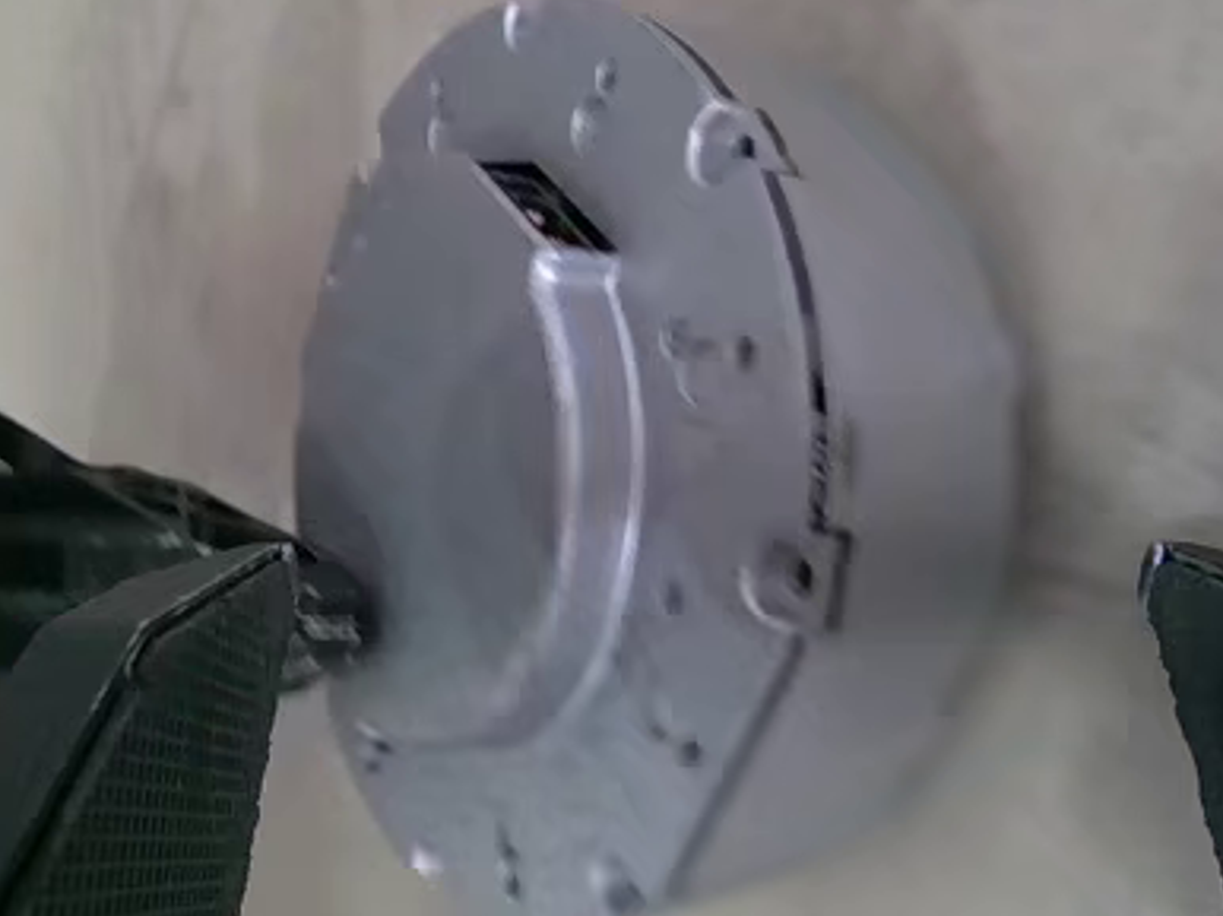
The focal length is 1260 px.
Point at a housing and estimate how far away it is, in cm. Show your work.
Pixel: (654, 559)
Edges: (657, 23), (657, 908)
Apparent size = 908 - 23 = 885 px
True size ~ 7.8 cm
Distance from the camera = focal length * true size / apparent size = 1260 * 7.8 / 885 = 11.1 cm
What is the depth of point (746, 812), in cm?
10.6
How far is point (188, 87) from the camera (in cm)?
28.1
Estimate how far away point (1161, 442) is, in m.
0.105
